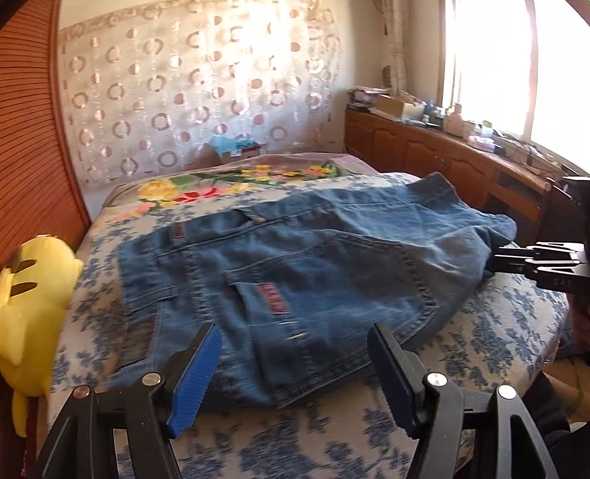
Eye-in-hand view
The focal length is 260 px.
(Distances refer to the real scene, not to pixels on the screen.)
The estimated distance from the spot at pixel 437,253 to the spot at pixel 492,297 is 11.7 centimetres.
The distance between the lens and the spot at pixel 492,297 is 24.3 centimetres.
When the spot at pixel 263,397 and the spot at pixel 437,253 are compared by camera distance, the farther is the spot at pixel 437,253.
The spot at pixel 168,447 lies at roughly 4.5 centimetres from the camera.
